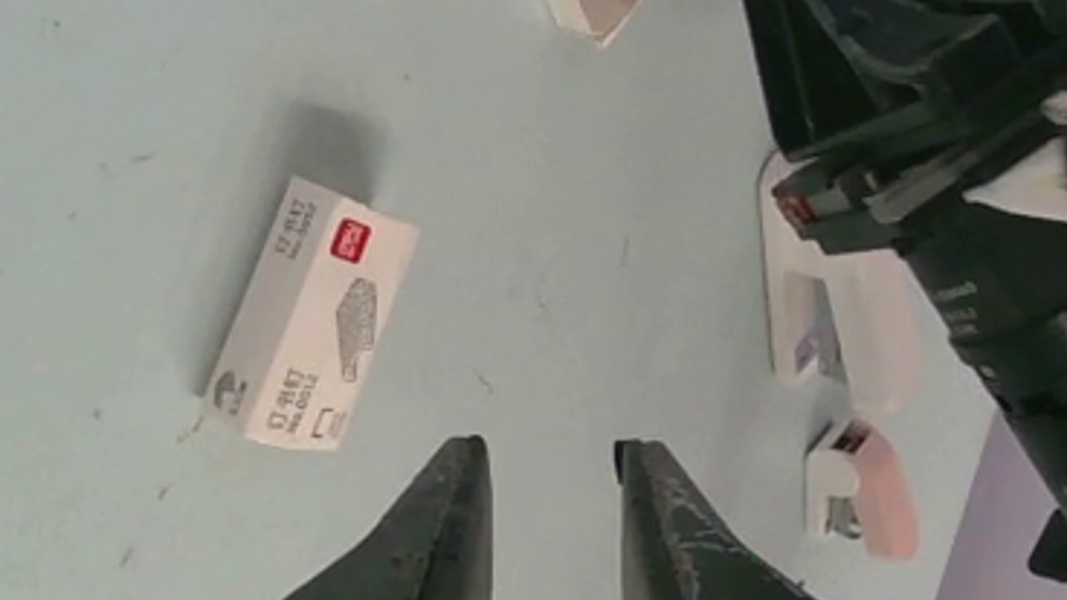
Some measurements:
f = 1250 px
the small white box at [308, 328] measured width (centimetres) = 3.0
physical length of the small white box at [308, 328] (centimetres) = 5.4
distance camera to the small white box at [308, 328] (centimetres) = 25.9
